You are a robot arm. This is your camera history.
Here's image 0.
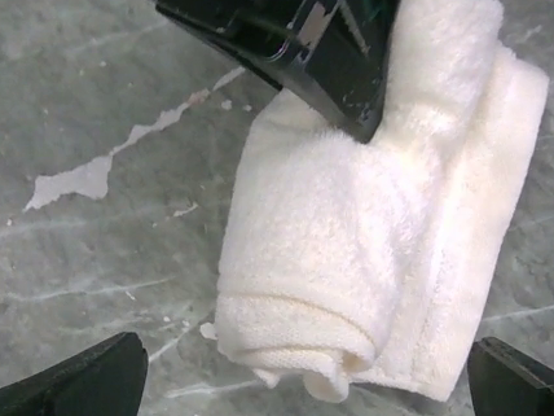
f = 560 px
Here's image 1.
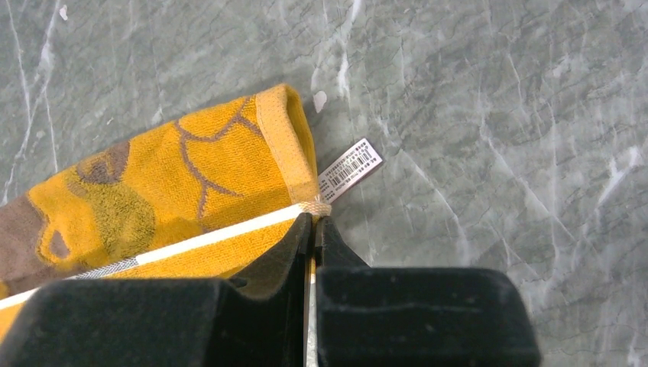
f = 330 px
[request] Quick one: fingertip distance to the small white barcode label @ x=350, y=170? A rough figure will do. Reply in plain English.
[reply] The straight-line distance between the gripper tips and the small white barcode label @ x=350, y=170 is 4cm.
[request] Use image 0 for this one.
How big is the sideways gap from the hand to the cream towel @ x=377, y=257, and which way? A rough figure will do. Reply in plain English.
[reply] Relative to the jaws, the side-to-side position of the cream towel @ x=377, y=257 is 2cm to the right.
